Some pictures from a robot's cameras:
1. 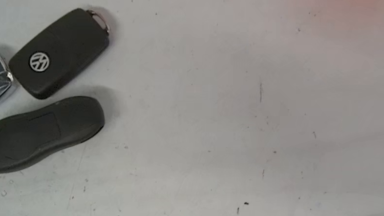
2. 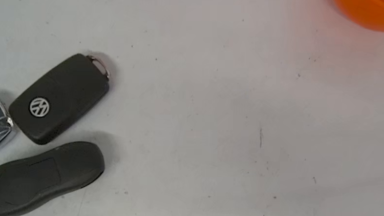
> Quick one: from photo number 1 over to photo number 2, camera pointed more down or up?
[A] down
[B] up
B
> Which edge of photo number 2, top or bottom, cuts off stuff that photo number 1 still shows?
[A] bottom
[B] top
A
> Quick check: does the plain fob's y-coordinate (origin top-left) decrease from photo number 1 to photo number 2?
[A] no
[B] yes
A
